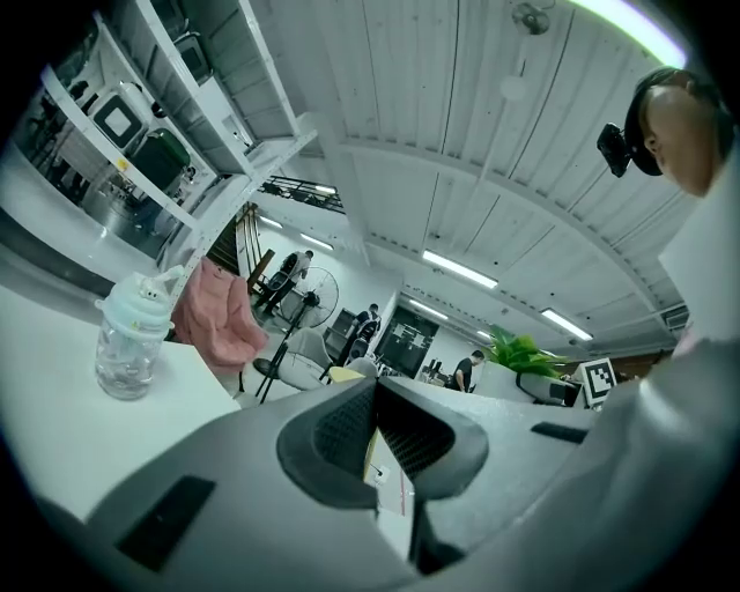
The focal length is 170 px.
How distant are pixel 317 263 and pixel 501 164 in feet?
14.35

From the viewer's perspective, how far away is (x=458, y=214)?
2.03 meters

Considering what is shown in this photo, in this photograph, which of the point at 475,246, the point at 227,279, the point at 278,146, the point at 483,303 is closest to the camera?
the point at 278,146

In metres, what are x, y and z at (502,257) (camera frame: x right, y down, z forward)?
(1.924, -0.520, 2.222)

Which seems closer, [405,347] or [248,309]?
[248,309]

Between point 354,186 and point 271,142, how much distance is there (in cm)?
157.7

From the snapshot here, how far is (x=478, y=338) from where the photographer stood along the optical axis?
4490mm

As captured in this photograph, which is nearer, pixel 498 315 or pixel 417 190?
pixel 417 190

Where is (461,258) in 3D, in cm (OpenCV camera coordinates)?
(151.6, -57.7, 276.1)

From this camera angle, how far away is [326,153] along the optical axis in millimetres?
1806

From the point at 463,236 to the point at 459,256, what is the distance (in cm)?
49.3

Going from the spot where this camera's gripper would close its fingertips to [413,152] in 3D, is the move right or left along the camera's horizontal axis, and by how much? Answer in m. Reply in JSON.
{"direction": "right", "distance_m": 0.405}

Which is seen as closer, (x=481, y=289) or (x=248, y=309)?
(x=248, y=309)

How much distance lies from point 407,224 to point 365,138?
1481 mm

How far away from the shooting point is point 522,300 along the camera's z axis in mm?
2736

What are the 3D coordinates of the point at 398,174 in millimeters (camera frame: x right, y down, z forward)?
(321, -1513, 1965)

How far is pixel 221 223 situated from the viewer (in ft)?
2.50

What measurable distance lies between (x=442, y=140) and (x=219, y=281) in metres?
2.42

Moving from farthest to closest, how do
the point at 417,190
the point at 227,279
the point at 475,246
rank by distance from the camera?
the point at 475,246
the point at 417,190
the point at 227,279

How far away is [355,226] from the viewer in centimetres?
311.8

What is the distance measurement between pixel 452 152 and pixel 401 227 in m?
1.60

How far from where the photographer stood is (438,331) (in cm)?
473.8

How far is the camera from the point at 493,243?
211.1cm

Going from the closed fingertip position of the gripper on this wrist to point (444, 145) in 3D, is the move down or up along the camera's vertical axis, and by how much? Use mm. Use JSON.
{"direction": "up", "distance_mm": 1511}

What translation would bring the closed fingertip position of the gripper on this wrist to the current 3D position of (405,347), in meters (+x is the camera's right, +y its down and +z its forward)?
(0.889, 1.499, 4.585)

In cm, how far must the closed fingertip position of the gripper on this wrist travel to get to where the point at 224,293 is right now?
172.7

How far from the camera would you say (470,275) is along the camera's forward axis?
7.808ft
